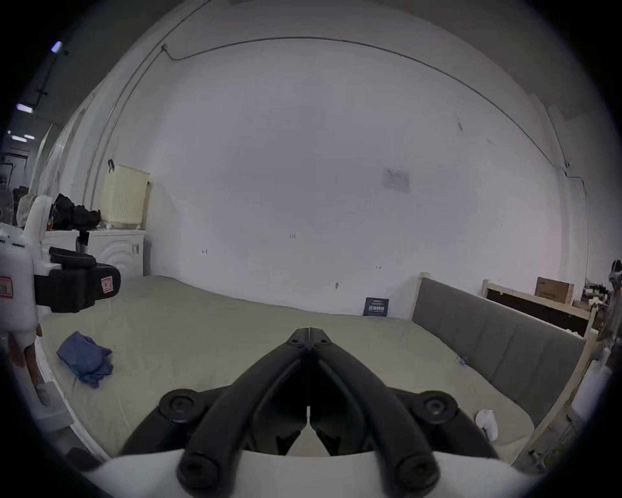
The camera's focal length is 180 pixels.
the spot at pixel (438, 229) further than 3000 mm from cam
Nope.
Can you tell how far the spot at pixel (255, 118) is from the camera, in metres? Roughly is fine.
1.16 m.
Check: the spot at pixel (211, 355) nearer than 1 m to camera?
Yep.
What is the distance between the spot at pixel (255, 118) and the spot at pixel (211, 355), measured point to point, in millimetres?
1530 mm.
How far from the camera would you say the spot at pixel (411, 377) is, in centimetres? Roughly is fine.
51 cm.
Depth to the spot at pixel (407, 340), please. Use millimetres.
796 mm.
